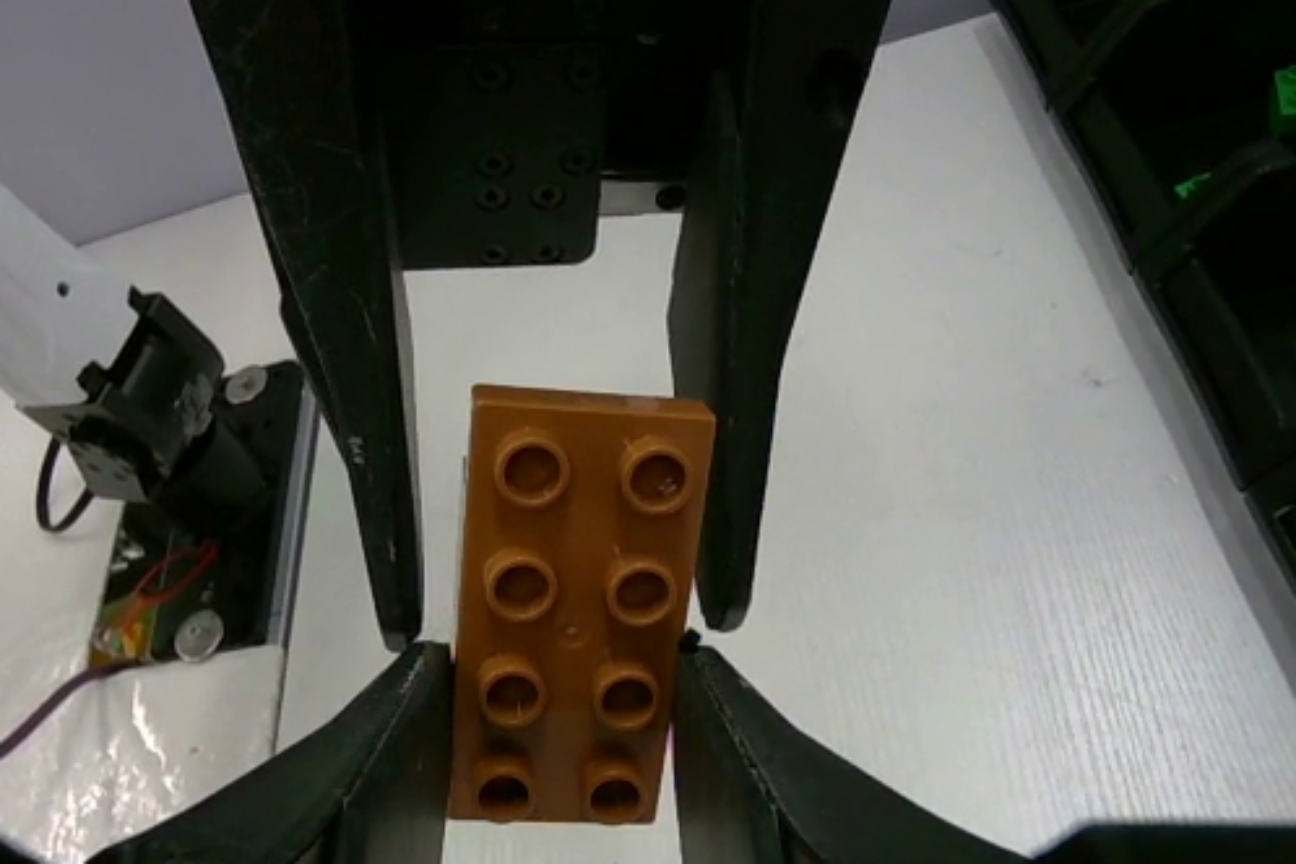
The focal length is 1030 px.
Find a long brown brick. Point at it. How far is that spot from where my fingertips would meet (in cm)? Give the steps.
Where the fingertips would meet: pixel (561, 665), depth ≈ 14.9 cm
Long brown brick: pixel (571, 589), depth ≈ 13.8 cm
Ahead = object depth - fingertip depth = 13.8 - 14.9 = -1.1 cm
Right of the fingertips ≈ 0.1 cm
Down from the fingertips ≈ -1.2 cm
Distance = √(ahead² + right² + down²) = √((-1.1)² + 0.1² + (-1.2)²) = 1.6 cm
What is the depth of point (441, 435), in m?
0.583
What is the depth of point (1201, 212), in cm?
42.7
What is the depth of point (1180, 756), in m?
0.379
